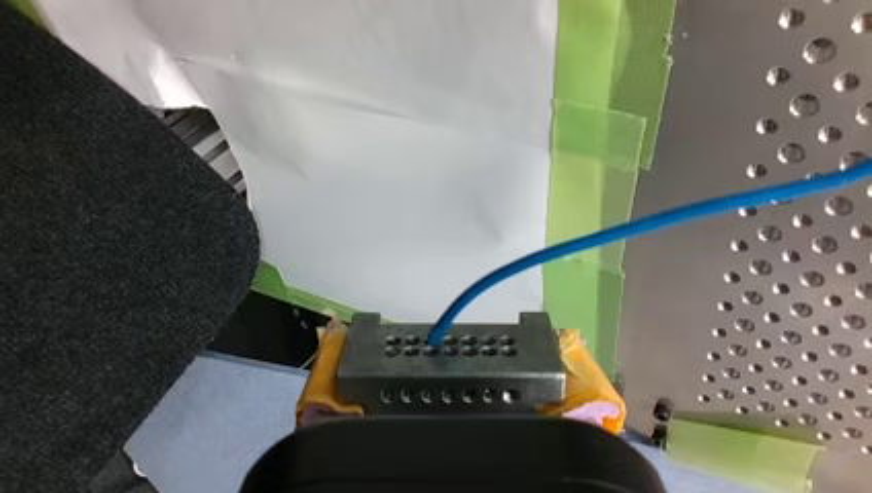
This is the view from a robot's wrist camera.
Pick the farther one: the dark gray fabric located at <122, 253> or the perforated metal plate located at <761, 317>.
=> the dark gray fabric
